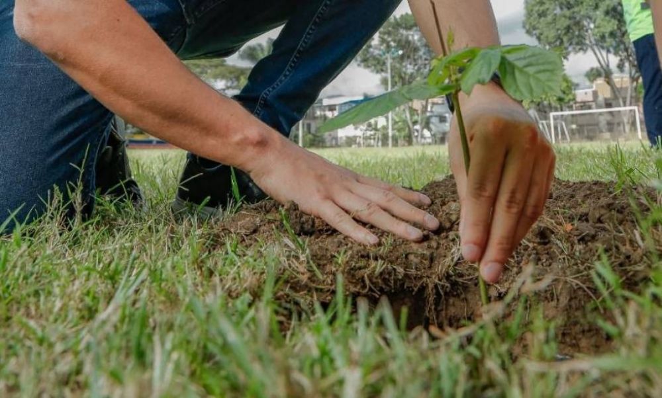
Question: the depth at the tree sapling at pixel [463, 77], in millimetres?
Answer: Depth: 807 millimetres.

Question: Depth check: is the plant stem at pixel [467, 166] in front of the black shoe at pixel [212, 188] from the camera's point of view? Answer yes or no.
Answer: Yes.

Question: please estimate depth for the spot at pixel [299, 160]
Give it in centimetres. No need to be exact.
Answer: Roughly 121 centimetres.

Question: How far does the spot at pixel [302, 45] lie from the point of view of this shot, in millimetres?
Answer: About 1640 millimetres from the camera.

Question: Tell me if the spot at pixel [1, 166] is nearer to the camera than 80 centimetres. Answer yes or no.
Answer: No.

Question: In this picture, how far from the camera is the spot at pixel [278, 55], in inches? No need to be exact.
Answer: Around 66 inches.

